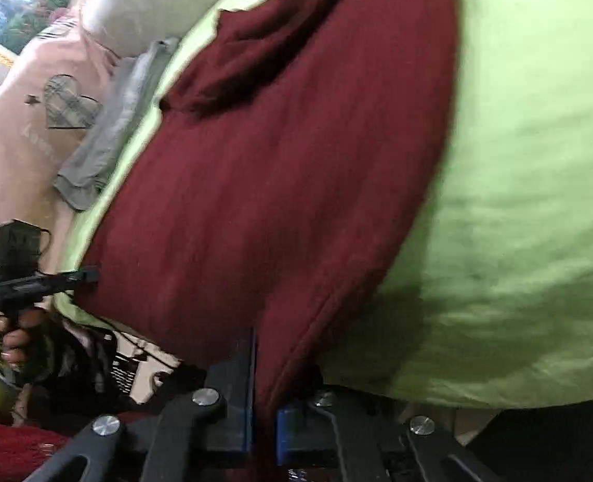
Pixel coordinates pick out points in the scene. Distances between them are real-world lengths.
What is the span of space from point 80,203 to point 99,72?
18.24 inches

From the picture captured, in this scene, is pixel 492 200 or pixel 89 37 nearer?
pixel 492 200

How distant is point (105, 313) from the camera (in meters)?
0.276

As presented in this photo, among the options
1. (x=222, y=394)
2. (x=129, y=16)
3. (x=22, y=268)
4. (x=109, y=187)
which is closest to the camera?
(x=222, y=394)

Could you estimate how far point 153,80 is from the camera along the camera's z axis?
0.667 metres

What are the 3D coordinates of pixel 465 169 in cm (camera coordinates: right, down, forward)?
(4.5, -1.9, 7.5)

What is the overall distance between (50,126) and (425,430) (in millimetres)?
962

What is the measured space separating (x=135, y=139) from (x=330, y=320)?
0.676 m

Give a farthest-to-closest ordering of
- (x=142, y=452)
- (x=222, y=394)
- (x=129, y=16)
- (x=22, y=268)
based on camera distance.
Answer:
(x=129, y=16) → (x=22, y=268) → (x=222, y=394) → (x=142, y=452)

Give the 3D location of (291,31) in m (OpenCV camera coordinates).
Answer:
(0.001, -0.156, 0.204)

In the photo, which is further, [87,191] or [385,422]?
[87,191]

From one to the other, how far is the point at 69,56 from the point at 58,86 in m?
0.125

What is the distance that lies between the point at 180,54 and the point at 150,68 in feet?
0.275

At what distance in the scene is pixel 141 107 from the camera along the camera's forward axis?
65.4 cm

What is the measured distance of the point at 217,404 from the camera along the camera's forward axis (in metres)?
0.072

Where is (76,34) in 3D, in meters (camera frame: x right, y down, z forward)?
(-0.676, -0.681, 0.683)

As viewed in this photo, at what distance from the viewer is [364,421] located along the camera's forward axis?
0.220 feet

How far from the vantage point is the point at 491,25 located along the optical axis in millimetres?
71

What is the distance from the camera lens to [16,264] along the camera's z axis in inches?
10.98

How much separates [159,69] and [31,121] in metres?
0.372

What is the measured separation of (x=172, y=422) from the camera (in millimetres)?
62

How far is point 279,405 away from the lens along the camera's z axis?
7.8 cm

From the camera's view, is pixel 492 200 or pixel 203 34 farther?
pixel 203 34
